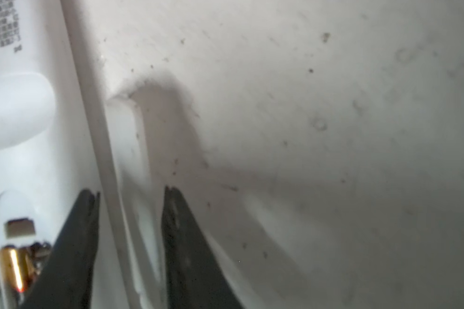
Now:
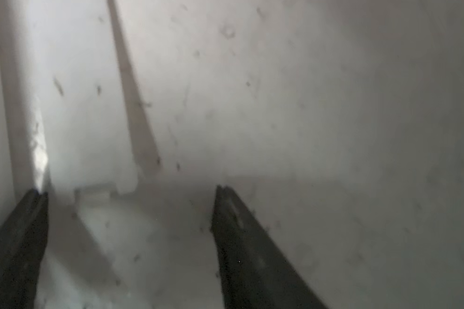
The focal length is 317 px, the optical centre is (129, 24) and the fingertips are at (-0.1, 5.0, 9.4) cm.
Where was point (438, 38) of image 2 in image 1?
out of view
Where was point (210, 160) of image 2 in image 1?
[301, 254]
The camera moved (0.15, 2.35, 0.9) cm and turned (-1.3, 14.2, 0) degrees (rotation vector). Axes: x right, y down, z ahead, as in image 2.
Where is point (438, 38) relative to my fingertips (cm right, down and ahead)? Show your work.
Same point in image 1: out of view, so can't triangulate
Depth ≈ 9.5 cm
Right of the camera = (x − centre x) × depth ÷ focal length = (438 − 129) × 9.5 ÷ 317 = 9.3 cm
Down from the camera = (y − centre y) × depth ÷ focal length = (38 − 24) × 9.5 ÷ 317 = 0.4 cm
Offset = (right, down, depth) − fingertips = (9.3, 0.4, 9.5) − (-0.1, 5.0, 9.4) = (9.4, -4.6, 0.1) cm
Between the fingers? no
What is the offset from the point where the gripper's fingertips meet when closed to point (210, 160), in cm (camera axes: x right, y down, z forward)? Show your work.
Same point in image 1: (301, 254)
Lens distortion: small
With the camera's turn undone = (301, 254) rotated by (1.3, -14.2, 0) degrees = (208, 223)
Parallax in y = 223 − 160 = 63 px
Pixels from centre = 223 − 24 = 199 px
Depth = (focal length × move down − pixels from centre × move ahead) ÷ parallax = (317 × 2.35 − 199 × 0.9) ÷ 63 = (744.95 − 179.1) ÷ 63 = 565.85 ÷ 63 = 9.0 cm
Right of the camera ≈ 2.3 cm
Down from the camera ≈ 3.6 cm
Offset = (right, down, depth) − fingertips = (2.3, 3.6, 9.0) − (-0.1, 5.0, 9.4) = (2.4, -1.4, -0.4) cm
Between the fingers? maybe
